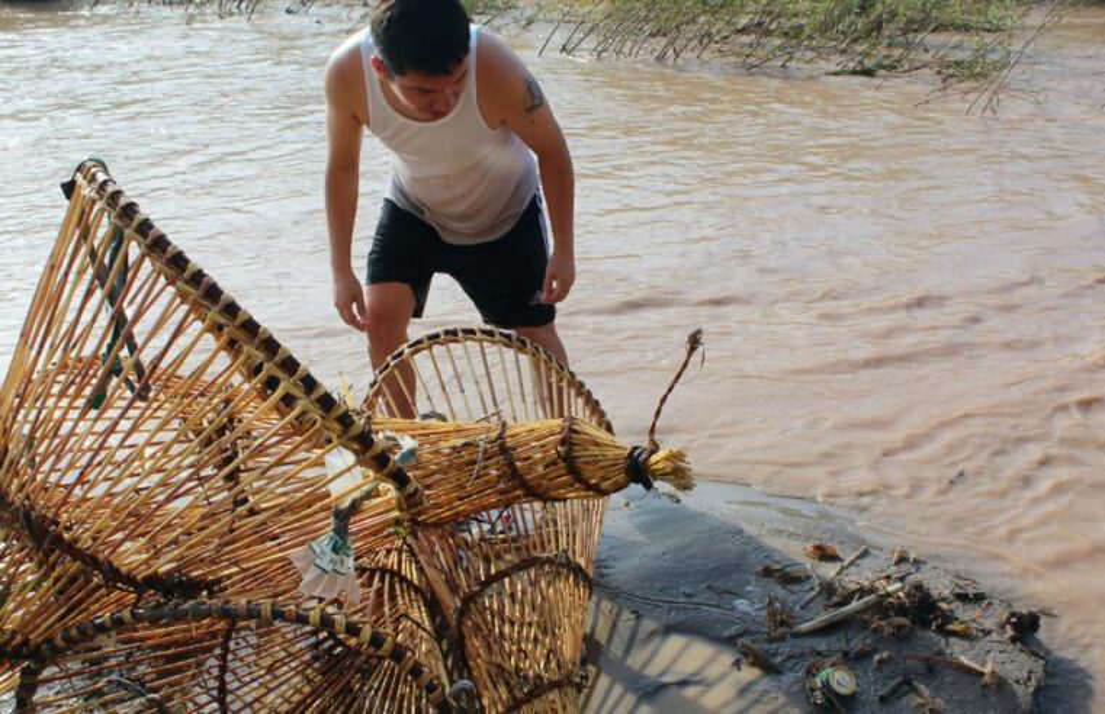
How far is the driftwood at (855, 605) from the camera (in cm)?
231.6
